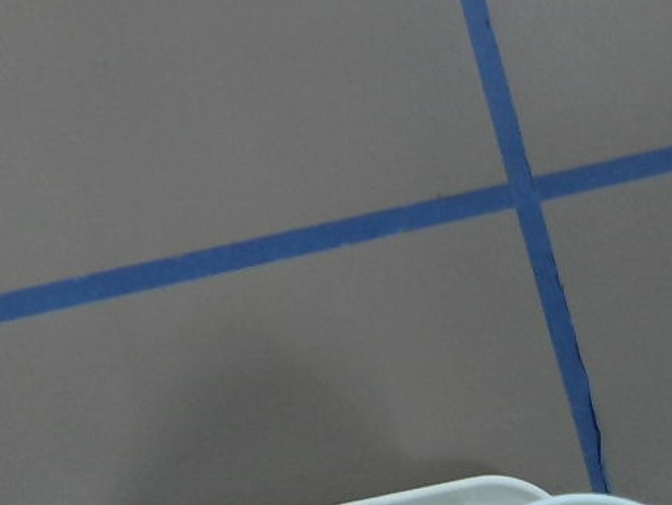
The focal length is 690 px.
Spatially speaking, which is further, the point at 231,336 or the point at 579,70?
the point at 579,70

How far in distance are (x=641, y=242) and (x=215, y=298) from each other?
16.3 cm

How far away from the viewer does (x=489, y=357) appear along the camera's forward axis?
0.251 metres

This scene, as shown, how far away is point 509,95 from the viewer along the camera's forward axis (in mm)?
269

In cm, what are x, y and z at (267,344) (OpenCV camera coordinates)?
(-2.5, 3.3, 24.7)

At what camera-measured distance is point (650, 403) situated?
0.826 ft

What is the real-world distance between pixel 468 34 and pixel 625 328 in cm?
12.8

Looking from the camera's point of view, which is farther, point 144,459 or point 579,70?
point 579,70

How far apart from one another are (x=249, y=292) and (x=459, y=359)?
8.1 centimetres

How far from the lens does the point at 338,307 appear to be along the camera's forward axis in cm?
25.1

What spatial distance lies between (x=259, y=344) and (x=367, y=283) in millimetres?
45

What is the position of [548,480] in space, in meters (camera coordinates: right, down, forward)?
(0.078, 0.084, 0.245)

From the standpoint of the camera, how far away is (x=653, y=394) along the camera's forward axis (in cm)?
25.2

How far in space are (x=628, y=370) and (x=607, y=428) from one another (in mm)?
23

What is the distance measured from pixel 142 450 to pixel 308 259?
0.089m

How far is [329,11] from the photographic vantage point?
270mm

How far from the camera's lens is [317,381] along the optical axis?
24.6cm

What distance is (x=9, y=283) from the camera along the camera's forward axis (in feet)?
0.807

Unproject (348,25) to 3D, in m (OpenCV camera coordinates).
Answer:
(0.005, -0.087, 0.270)

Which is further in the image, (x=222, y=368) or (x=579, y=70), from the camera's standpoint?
(x=579, y=70)

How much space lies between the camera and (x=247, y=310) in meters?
0.249
